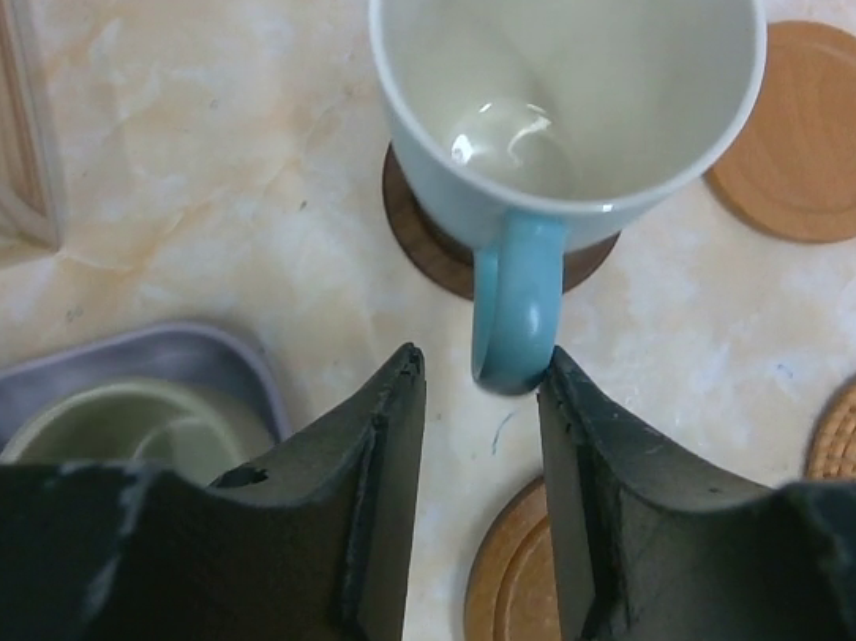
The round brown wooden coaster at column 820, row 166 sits 0.169 metres from the gripper's fingertips.
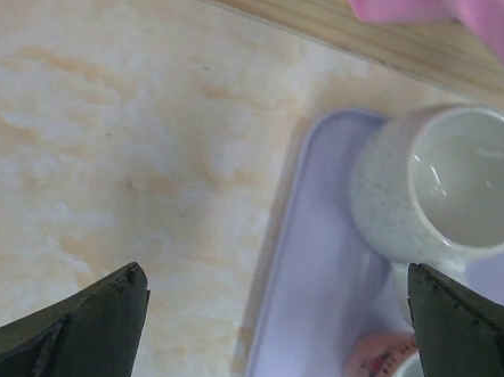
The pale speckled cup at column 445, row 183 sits 0.204 metres from the gripper's fingertips.
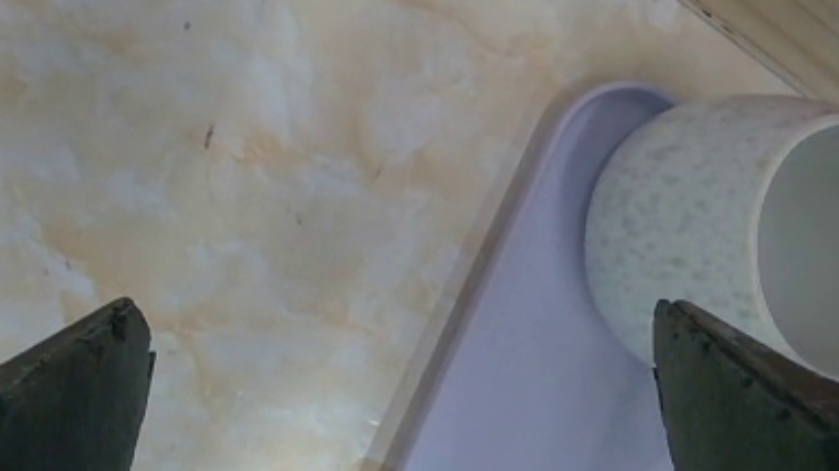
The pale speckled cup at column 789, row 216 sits 0.194 metres from the gripper's fingertips.
